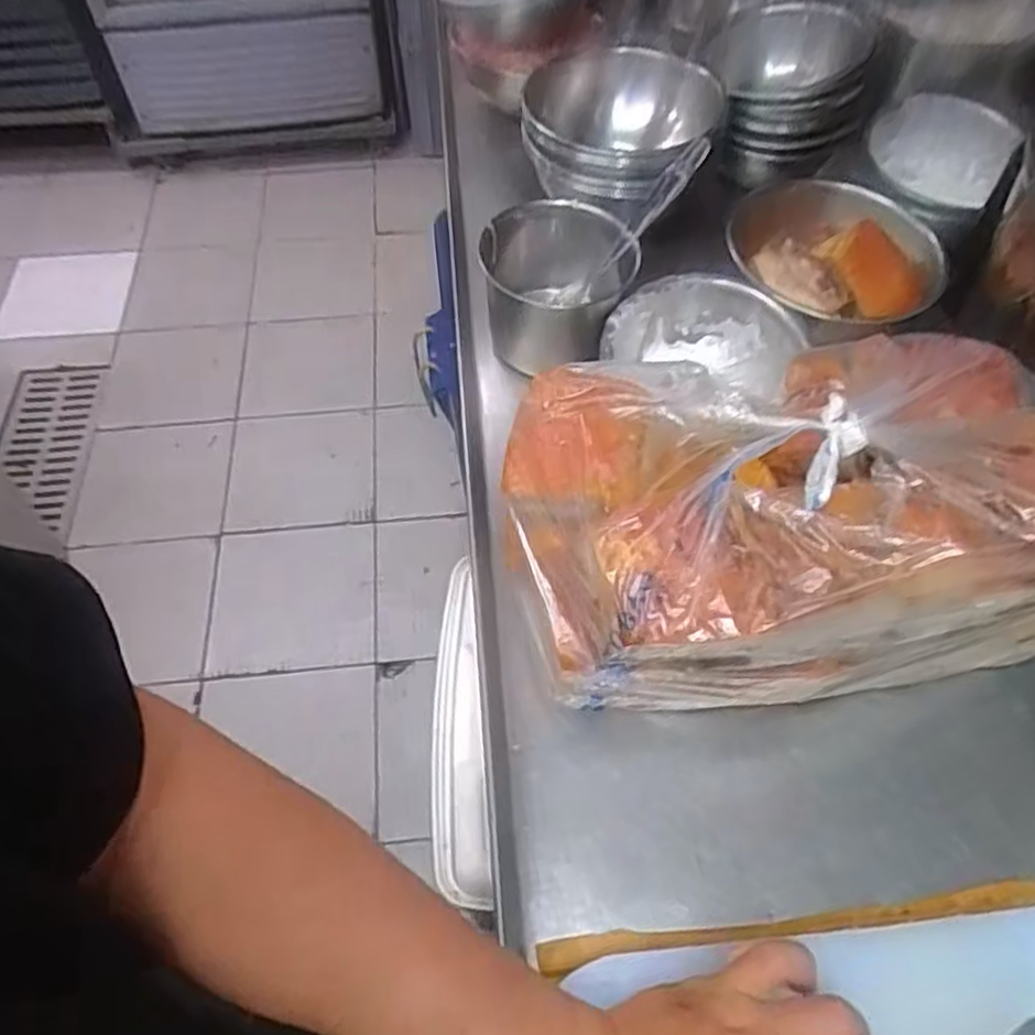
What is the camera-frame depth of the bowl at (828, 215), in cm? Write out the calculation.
Edges: (725, 234), (947, 270)
Real span across the view: about 18.0 cm
Apparent span = sqrt((947 - 725)^2 + (270 - 234)^2) = 225 px
Focal length: about 790 px
Depth = focal length * real span / apparent span = 790 * 18.0 / 225 = 63.2 cm
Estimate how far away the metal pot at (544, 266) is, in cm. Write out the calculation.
Edges: (535, 200), (535, 376)
Real span across the view: about 13.8 cm
Apparent span = 376 - 200 = 176 px
Depth = focal length * real span / apparent span = 790 * 13.8 / 176 = 61.9 cm
